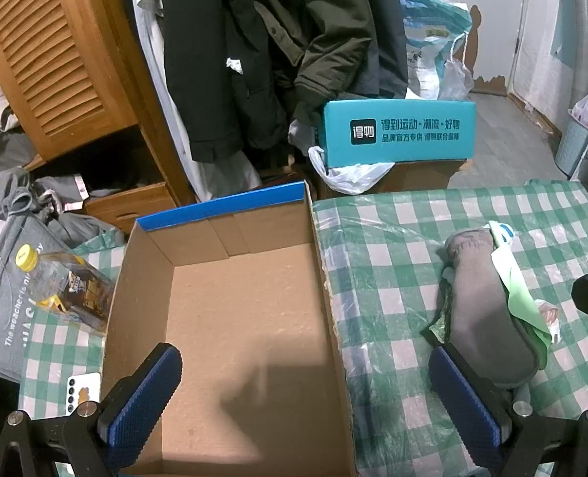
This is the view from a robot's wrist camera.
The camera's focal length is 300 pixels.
Is it more than 74 centimetres from the camera to the spot at 500,145? -> yep
is the spot at 364,399 nearer to camera compared to the spot at 424,24 -> yep
Are the camera and the spot at 93,127 separated by more than 120 centimetres? -> nope
Calculate the distance from the spot at 462,243 to the spot at 364,399. (in cm) -> 22.2 centimetres
In this picture, how far from the camera is the spot at 167,59? (in cm) -> 47.9 centimetres
Between the spot at 443,391 and the spot at 462,243, what's closest to the camera? -> the spot at 443,391
I'm wondering how far the spot at 93,127 is from the spot at 167,59. (in cm) -> 30.8 centimetres
